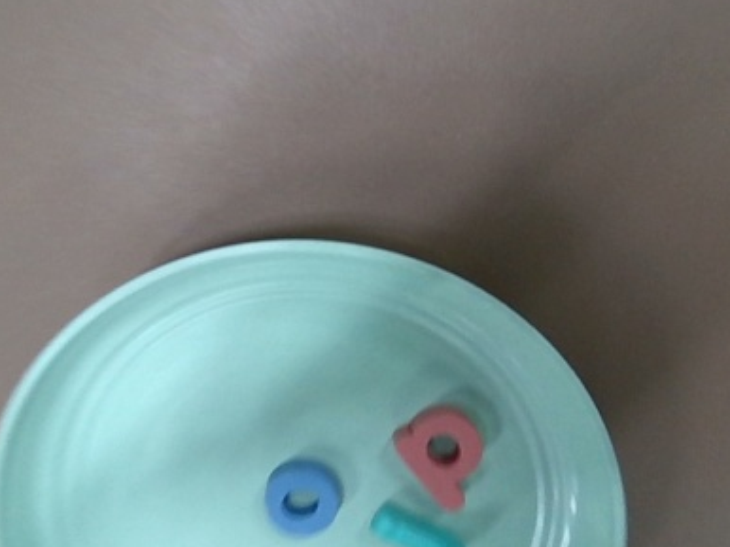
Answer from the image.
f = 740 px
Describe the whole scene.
A pale green plate sits on a plain brownish surface, with its lower part cut off by the edge of the photo. On it are a red letter-shaped piece, a blue rounded piece with a hole, and a teal piece that is only partly in view. A soft shadow falls across the surface beside the plate.
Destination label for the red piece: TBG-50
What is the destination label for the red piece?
The destination label for the red piece is TBG-50.
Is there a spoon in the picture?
No, there isn't.
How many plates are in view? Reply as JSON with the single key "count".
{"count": 1}
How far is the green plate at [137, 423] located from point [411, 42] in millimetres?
144 millimetres
